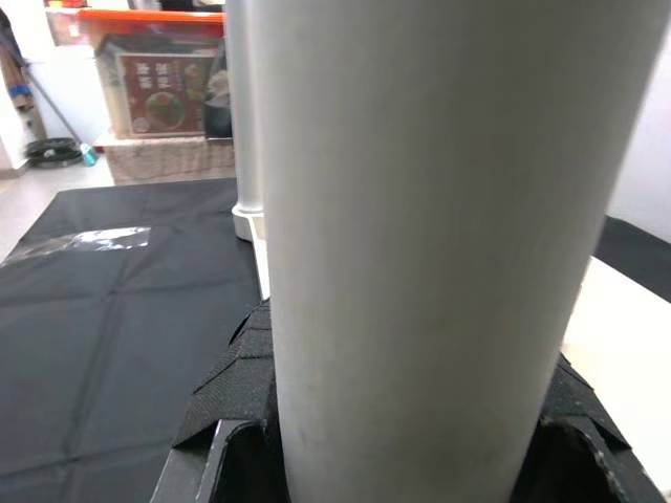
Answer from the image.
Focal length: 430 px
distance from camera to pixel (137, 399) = 31.8cm.
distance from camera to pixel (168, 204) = 64.3cm.
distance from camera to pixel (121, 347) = 36.8cm.
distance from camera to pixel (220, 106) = 102.1cm.
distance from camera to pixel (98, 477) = 26.5cm.
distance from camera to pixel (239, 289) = 44.8cm.
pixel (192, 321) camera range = 40.2cm.
